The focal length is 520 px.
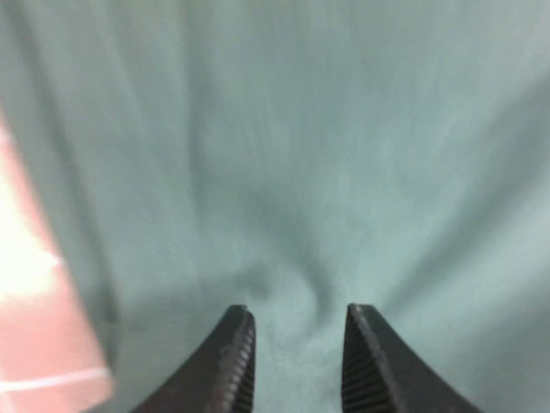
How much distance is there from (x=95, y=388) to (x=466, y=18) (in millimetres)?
166

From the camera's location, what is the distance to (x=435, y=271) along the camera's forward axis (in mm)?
159

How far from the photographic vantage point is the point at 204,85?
0.15m

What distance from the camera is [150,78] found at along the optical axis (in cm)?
15.2

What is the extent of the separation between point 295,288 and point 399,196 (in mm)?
44

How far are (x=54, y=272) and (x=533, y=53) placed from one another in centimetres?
16.0

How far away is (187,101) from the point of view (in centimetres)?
15.3

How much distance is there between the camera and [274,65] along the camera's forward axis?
0.484 feet

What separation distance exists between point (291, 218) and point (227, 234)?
0.83 inches

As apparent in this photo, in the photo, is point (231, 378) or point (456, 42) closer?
point (231, 378)

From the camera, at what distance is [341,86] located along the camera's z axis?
0.484 feet

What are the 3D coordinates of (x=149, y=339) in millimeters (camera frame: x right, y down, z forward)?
(-42, 44, 174)

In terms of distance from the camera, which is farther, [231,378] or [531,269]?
[531,269]

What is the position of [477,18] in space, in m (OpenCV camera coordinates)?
(0.055, -0.051, 0.139)

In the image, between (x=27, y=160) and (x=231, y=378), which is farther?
(x=27, y=160)

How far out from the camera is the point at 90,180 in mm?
163

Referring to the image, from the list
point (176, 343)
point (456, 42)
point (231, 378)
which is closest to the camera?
point (231, 378)

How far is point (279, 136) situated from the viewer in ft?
0.50

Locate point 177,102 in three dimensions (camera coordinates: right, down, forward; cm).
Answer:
(-2.9, -3.0, 15.3)

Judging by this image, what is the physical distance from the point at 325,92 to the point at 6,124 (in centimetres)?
9.7

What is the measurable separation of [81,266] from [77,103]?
0.171ft

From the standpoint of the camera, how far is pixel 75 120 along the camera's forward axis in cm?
15.8

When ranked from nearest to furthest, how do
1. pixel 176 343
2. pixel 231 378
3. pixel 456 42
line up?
pixel 231 378
pixel 456 42
pixel 176 343
